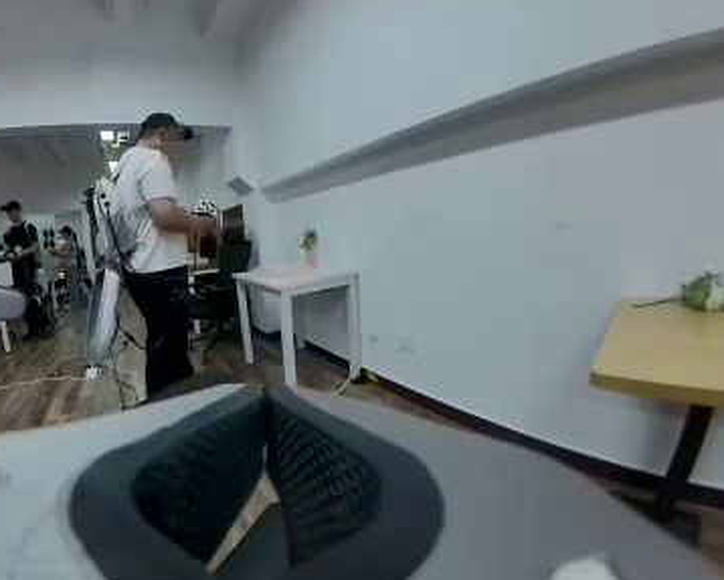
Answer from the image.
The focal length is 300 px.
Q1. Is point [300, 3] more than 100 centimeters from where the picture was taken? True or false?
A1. true

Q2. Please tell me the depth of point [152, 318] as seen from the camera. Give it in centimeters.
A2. around 124 centimeters

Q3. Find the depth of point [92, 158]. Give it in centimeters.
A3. around 348 centimeters

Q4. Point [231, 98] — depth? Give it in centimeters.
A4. around 243 centimeters

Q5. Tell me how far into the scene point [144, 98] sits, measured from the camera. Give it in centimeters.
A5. around 185 centimeters

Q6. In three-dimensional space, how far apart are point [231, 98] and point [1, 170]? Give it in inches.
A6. around 178 inches

